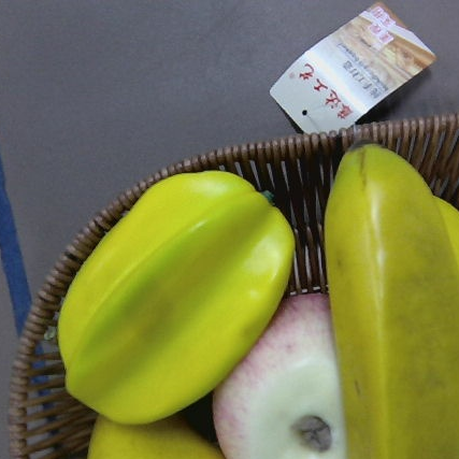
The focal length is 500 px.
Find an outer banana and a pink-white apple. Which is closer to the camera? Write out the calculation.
Outer banana: at (407, 352), depth ≈ 14.0 cm
Pink-white apple: at (278, 421), depth ≈ 16.8 cm
Comparison: 14.0 < 16.8
Closer: outer banana
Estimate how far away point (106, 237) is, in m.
0.19
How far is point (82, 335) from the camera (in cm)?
16.7
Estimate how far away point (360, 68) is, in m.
0.24
